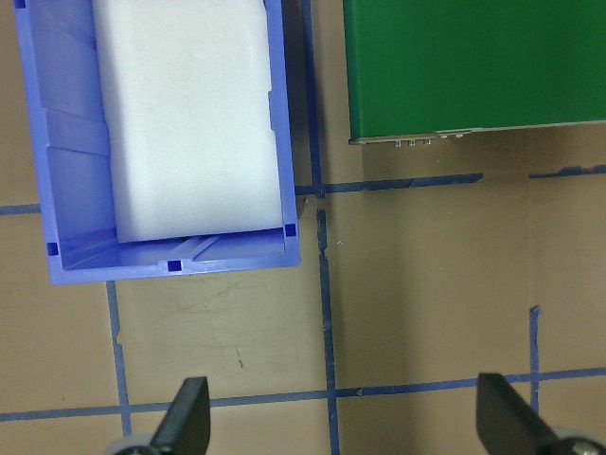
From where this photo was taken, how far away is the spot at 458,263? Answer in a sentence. The photo places the spot at 458,263 at a depth of 494 mm.
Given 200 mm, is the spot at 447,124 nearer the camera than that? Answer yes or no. No
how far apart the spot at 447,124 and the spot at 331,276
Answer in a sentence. As the crow flies, the spot at 447,124 to the spot at 331,276 is 201 mm.
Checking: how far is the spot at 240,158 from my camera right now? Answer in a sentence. The estimated depth of the spot at 240,158 from the camera is 443 mm.
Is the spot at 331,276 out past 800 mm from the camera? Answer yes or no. No
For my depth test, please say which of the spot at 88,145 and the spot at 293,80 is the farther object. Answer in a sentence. Between the spot at 293,80 and the spot at 88,145, the one that lies farther from the camera is the spot at 293,80.
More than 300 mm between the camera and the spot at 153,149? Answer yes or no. Yes
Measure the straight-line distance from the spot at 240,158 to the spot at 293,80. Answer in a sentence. Taking depth into account, the spot at 240,158 and the spot at 293,80 are 106 mm apart.
